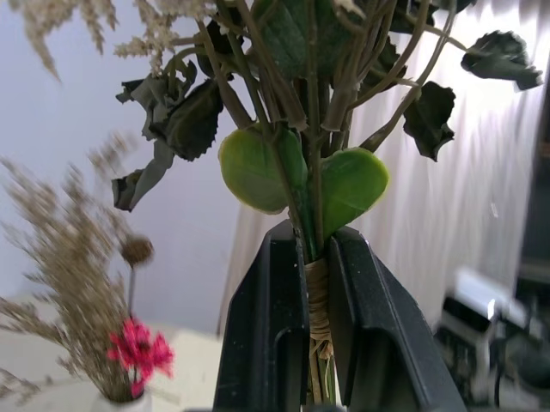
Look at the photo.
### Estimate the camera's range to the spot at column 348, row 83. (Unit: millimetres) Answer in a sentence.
In camera coordinates, the spot at column 348, row 83 has a depth of 77 mm.

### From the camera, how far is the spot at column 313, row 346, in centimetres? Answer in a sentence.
The z-distance from the camera to the spot at column 313, row 346 is 9.2 cm.

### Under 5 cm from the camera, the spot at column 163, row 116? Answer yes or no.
No

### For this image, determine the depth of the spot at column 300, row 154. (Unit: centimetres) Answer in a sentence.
From the viewpoint of this photo, the spot at column 300, row 154 is 8.0 cm away.

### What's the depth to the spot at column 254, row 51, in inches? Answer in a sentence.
Looking through the camera, the spot at column 254, row 51 is about 3.0 in away.

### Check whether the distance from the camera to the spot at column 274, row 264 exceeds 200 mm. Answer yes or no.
No

